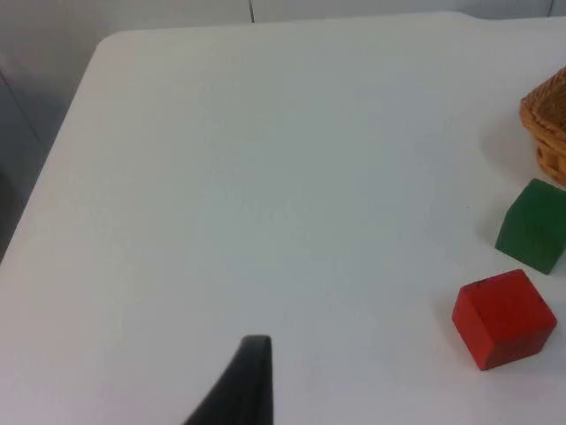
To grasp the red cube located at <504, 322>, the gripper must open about 3 in.
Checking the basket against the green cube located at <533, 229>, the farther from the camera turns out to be the basket.
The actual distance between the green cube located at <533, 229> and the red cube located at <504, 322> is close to 4 in.
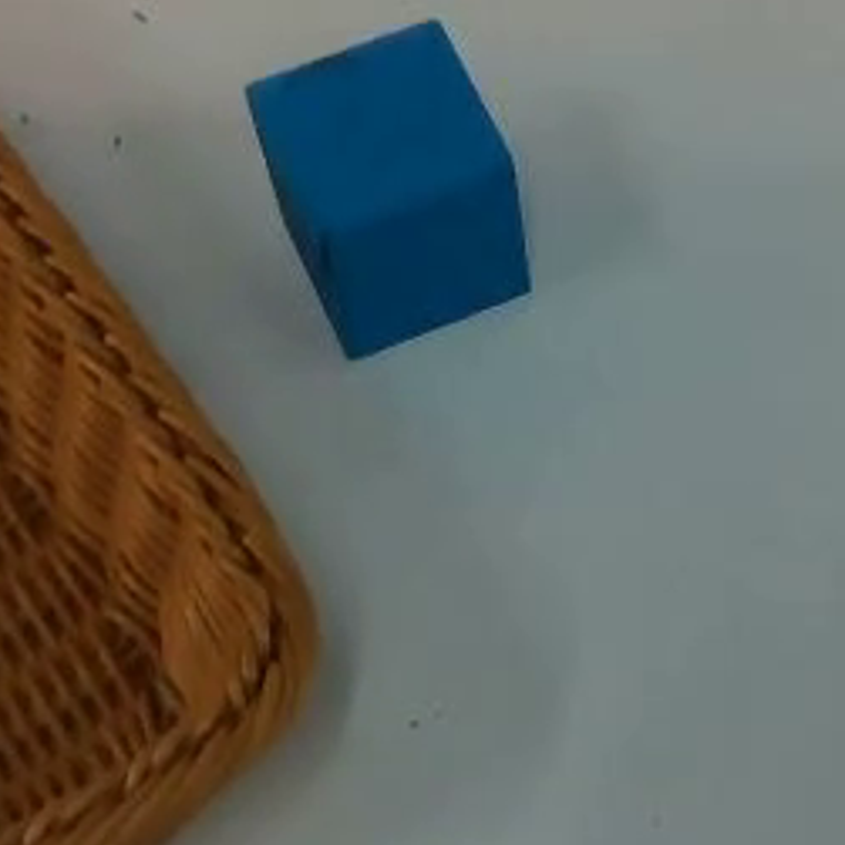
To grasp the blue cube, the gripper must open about 2 in.
